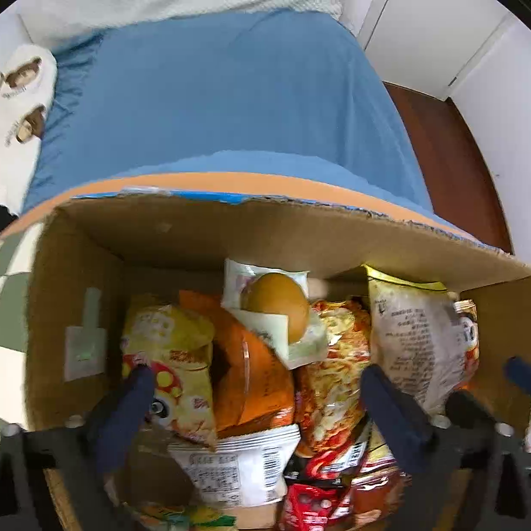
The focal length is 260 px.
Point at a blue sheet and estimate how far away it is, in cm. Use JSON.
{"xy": [155, 93], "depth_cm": 59.2}
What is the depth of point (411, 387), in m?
0.133
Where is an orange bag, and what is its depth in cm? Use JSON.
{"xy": [255, 387], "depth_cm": 15.1}
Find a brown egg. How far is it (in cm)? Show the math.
Location: (274, 292)
Endpoints: (252, 282), (307, 323)
Apparent size = √((307 − 252)² + (323 − 282)²) = 69 px
True size ≈ 3.9 cm
Depth = focal length × true size ÷ apparent size = 260 × 3.9 ÷ 69 = 14.7 cm
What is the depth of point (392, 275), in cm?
16.8
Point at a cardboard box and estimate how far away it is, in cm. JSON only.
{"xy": [141, 240], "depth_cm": 12.5}
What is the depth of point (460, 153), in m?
1.217
